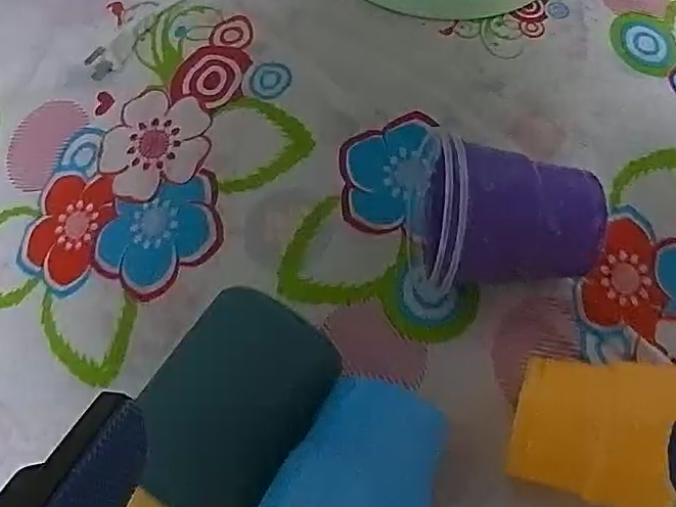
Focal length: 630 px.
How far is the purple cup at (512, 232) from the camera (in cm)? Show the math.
Actual size ≈ 5.6 cm
Endpoints: (505, 281), (523, 156)
Size in pixels = √((523 - 505)² + (281 - 156)²) = 126 px
Distance from the camera = focal length · actual size / size in pixels = 630 · 5.6 / 126 = 28.0 cm
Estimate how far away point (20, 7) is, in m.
0.397
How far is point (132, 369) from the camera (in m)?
0.287
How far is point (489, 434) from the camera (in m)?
0.279
